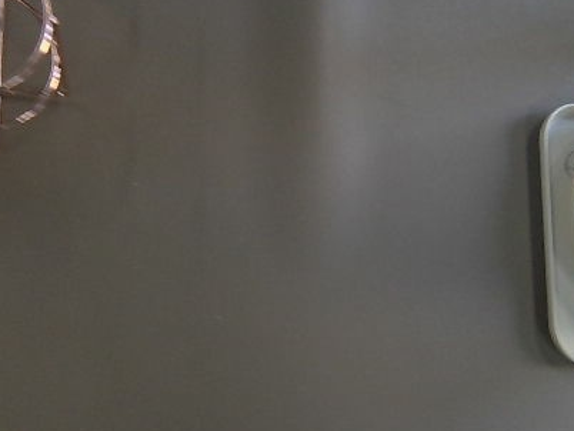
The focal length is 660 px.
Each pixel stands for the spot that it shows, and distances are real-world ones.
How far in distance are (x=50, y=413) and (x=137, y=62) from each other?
226 mm

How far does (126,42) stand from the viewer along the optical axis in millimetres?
433

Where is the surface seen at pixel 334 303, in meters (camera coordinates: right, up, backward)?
(0.034, -0.062, -0.467)

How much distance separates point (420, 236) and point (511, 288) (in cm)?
9.1

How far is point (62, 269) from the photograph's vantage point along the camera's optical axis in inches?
16.06

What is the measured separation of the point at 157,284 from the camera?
427 millimetres

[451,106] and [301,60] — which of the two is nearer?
[301,60]

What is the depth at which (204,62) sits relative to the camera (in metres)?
0.450

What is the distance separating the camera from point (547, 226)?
1.752 feet

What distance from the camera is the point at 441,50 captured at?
1.687 feet

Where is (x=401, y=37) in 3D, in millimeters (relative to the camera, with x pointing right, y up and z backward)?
(87, 134, -503)

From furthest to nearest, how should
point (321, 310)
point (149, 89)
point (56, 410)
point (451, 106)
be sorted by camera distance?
point (451, 106)
point (321, 310)
point (149, 89)
point (56, 410)

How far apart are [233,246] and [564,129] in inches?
11.81

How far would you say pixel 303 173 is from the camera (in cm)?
46.8

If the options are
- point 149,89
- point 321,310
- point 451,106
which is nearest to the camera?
point 149,89

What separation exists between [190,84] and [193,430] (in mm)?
226

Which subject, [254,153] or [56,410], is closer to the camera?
[56,410]

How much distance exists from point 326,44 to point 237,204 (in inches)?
5.30

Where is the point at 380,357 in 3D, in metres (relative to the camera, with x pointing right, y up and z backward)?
(0.068, -0.103, -0.476)

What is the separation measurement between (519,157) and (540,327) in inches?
5.40

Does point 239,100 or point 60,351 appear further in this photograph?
point 239,100

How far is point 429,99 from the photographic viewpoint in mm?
507

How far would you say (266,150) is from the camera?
1.508 ft
